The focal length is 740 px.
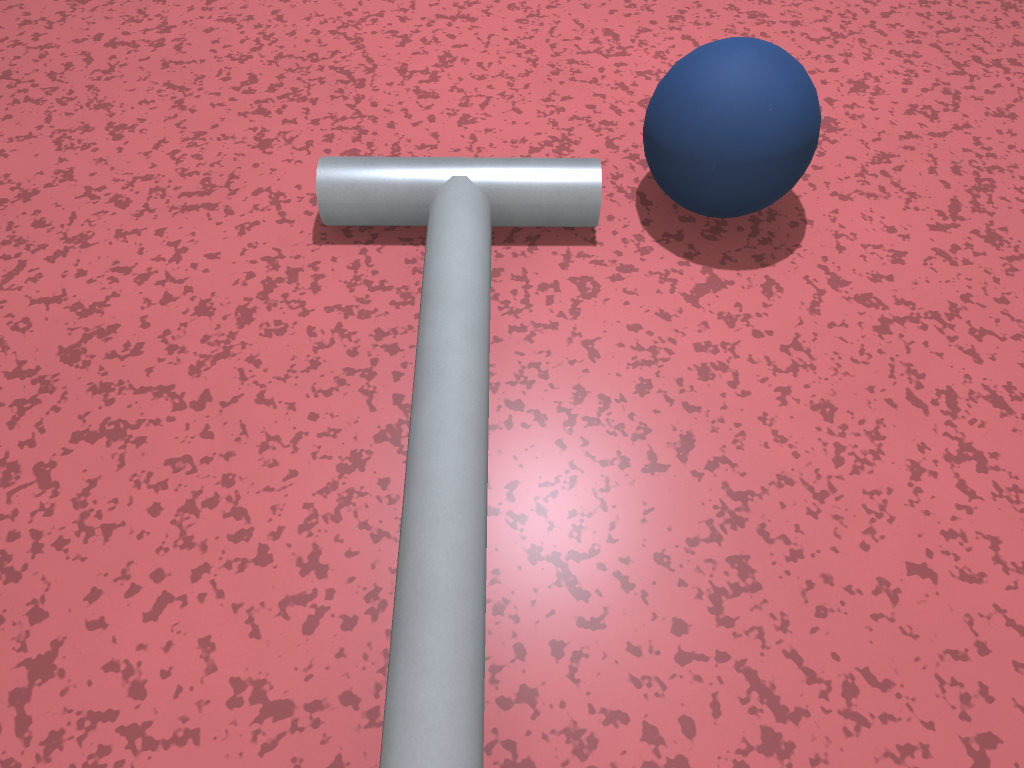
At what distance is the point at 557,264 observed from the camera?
0.294 meters

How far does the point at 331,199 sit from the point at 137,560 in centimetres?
14.6

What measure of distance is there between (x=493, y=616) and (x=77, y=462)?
144 mm

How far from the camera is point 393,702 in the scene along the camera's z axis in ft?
0.587

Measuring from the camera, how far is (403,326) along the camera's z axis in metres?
0.274

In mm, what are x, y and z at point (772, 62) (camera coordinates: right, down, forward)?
(92, -113, 261)

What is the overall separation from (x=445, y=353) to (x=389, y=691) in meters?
0.101

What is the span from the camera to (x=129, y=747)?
0.628ft

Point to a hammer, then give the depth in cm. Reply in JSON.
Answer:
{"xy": [448, 420], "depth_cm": 22.1}

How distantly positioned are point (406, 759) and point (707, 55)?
0.246 metres

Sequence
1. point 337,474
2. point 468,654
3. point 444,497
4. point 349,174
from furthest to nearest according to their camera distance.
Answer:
point 349,174
point 337,474
point 444,497
point 468,654

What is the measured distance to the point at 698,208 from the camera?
0.948 ft

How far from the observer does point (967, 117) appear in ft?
1.160

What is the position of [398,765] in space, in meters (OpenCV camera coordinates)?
(-0.026, 0.087, 0.169)

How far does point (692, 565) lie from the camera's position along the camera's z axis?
222 mm

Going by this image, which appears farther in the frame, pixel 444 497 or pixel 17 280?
pixel 17 280

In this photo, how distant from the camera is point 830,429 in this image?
0.250 meters

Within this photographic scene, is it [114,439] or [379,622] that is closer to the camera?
[379,622]
